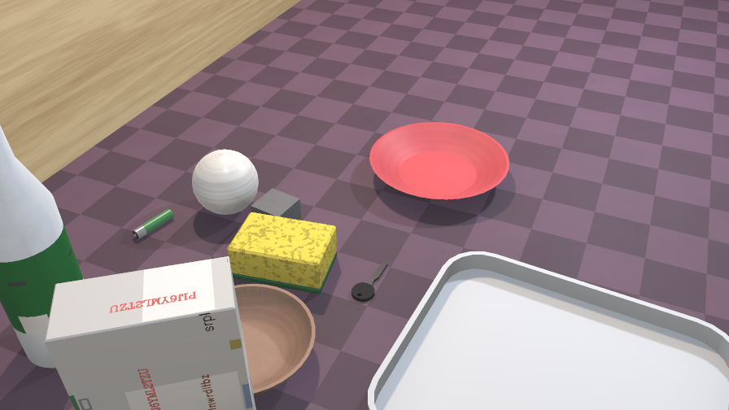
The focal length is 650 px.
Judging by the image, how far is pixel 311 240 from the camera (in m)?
0.592

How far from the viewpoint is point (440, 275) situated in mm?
579

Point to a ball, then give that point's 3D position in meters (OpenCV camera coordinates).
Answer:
(224, 181), at (-0.136, -0.023, 0.639)

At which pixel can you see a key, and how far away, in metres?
(367, 287), 0.592 metres

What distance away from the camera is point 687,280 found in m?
0.603

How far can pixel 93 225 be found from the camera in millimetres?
670

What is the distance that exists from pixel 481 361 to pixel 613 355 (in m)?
0.108

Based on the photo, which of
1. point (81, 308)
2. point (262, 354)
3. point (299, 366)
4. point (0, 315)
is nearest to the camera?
point (81, 308)

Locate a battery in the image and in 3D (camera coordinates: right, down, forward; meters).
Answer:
[153, 224], at (-0.212, 0.019, 0.657)

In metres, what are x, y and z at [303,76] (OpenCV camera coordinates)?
(-0.088, -0.184, 0.934)

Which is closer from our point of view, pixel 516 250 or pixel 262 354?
pixel 262 354

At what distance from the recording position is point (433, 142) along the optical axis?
0.774m

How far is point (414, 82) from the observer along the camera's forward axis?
917 millimetres

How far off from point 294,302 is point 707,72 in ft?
2.375

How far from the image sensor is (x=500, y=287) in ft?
1.943

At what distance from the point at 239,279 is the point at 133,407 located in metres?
0.248

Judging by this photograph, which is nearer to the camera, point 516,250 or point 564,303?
point 564,303

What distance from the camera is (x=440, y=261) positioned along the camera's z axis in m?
0.624

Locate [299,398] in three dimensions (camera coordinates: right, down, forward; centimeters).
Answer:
(-5.0, 14.8, 50.3)

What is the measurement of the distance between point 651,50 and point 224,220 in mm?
709

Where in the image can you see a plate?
[439, 160]
